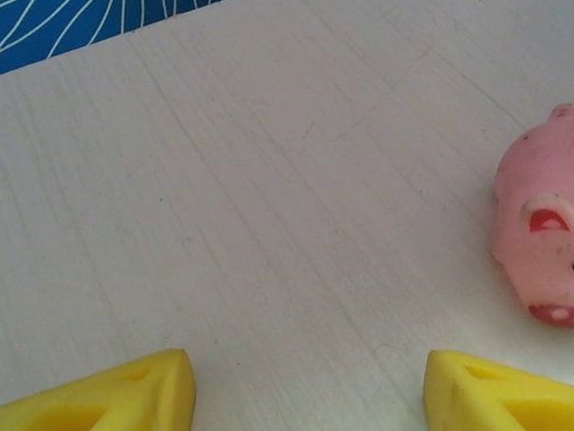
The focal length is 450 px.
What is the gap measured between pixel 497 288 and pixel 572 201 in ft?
0.093

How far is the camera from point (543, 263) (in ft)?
0.302

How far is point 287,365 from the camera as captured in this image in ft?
0.326

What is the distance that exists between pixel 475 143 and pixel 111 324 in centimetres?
10.9

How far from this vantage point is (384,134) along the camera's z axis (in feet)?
0.437

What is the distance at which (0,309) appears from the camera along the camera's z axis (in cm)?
10.7

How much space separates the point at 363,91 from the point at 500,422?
0.345ft

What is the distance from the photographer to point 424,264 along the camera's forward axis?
0.366 feet

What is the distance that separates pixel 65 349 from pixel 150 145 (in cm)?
5.9

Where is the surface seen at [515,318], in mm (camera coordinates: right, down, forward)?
(53, 24, 104)

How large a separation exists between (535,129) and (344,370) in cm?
7.2

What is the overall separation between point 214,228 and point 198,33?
79mm

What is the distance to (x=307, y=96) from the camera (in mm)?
142

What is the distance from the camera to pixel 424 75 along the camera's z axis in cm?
14.6

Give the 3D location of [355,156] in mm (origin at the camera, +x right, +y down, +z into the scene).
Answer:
(20, -17, 129)

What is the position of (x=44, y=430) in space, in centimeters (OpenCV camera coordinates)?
(-3.7, 3.2, 6.9)

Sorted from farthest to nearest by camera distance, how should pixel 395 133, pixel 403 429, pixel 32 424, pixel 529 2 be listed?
pixel 529 2 > pixel 395 133 > pixel 403 429 > pixel 32 424

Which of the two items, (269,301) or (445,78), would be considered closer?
(269,301)

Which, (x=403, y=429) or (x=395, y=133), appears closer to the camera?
(x=403, y=429)

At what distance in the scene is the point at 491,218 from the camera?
0.387 ft

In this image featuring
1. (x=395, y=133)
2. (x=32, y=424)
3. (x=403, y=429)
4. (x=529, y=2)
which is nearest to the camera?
(x=32, y=424)

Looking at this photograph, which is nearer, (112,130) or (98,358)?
(98,358)

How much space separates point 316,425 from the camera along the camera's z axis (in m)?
0.093
